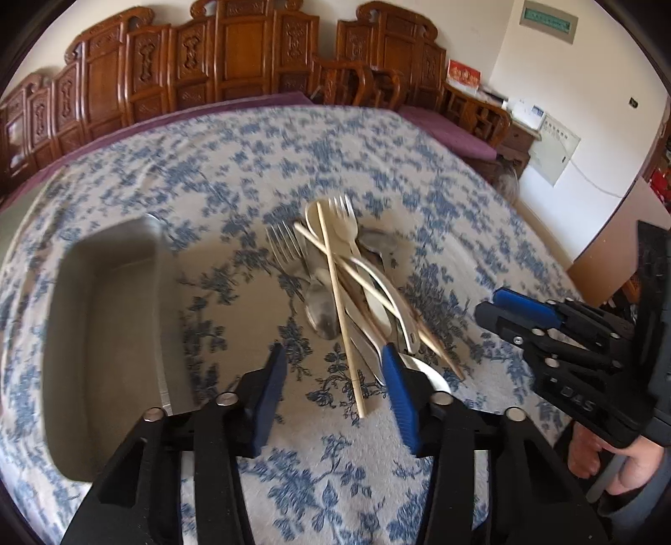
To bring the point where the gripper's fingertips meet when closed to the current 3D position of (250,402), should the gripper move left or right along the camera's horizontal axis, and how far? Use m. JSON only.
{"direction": "left", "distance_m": 0.028}

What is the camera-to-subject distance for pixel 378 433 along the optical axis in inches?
6.38

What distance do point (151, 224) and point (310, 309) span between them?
0.164 m

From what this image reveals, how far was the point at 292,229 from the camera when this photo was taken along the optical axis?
26.8cm

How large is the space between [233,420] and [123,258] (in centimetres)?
22.9

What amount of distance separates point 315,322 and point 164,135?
0.536 m

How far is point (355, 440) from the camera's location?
157 millimetres

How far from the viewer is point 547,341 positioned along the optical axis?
0.347ft

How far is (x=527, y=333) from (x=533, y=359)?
0.067 ft

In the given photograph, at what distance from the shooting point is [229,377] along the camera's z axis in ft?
0.558

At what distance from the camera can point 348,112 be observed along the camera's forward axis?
22.01 inches

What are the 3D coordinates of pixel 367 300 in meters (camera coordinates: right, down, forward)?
(0.028, 0.013, 0.220)

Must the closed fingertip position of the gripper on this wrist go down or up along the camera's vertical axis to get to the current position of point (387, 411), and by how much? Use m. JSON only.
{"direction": "down", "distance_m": 0.059}

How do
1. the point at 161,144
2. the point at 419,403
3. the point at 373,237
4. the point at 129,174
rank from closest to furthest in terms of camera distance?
the point at 419,403, the point at 373,237, the point at 129,174, the point at 161,144

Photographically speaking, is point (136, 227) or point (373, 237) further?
point (373, 237)

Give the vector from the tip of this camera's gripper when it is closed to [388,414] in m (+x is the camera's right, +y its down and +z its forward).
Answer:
(0.040, 0.061, 0.041)

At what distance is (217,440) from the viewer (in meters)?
0.056

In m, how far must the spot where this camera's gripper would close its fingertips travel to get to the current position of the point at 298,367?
0.066

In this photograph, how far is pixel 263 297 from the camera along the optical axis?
0.704 ft

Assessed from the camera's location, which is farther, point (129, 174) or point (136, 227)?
point (129, 174)

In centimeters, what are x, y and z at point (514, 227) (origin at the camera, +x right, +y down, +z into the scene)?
(31.2, -10.2, 36.3)

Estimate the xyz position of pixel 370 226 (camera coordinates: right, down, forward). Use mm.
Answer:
(40, -67, 289)

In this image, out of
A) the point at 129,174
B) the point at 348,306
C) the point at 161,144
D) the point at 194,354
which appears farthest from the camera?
the point at 161,144

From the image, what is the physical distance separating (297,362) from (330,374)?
1.02 inches

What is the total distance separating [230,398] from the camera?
0.246 ft

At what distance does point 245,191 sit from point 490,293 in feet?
1.052

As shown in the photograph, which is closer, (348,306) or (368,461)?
(368,461)
